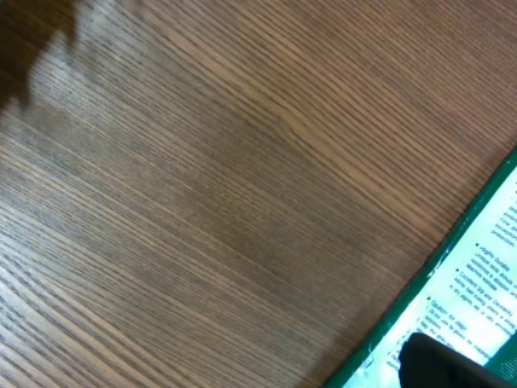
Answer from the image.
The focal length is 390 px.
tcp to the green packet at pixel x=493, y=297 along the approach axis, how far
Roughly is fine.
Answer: 8 centimetres from the fingertips.
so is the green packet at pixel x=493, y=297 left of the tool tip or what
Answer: no
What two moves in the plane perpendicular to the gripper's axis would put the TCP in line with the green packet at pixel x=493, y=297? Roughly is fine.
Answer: Move 14 centimetres to the right and 4 centimetres down.
